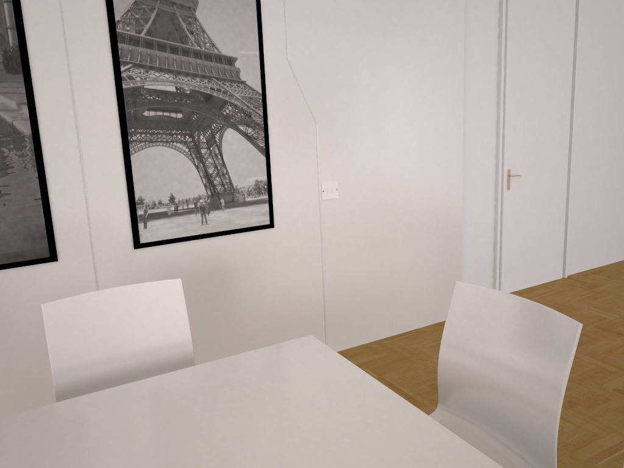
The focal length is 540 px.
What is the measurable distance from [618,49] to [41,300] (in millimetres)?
4813

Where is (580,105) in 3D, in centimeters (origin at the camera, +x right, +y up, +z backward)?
(224, 98, -452)

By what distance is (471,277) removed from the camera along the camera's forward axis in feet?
13.8

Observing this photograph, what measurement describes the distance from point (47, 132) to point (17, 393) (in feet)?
4.12

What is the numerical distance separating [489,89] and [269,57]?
1858 mm

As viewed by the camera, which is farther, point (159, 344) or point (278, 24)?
point (278, 24)

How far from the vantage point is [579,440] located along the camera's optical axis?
2.46 metres

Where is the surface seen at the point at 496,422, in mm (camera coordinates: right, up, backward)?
(587, -636, -1719)

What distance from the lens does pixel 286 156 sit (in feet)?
10.1

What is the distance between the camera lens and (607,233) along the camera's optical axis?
16.3ft

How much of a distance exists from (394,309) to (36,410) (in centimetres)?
251

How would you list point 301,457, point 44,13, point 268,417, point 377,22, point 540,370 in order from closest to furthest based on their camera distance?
1. point 301,457
2. point 268,417
3. point 540,370
4. point 44,13
5. point 377,22

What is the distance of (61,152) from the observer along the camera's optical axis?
2.53 m

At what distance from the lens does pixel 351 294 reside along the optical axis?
11.4 feet

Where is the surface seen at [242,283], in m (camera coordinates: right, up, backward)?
(-0.39, -0.35, -3.08)

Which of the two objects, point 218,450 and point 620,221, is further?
point 620,221

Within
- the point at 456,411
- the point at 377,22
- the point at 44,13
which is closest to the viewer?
the point at 456,411

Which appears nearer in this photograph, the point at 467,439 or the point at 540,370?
the point at 540,370

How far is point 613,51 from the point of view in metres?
4.62

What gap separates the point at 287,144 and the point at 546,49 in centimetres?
241

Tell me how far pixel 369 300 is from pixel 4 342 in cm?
208

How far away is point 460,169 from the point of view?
376 centimetres

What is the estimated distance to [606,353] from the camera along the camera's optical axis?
129 inches
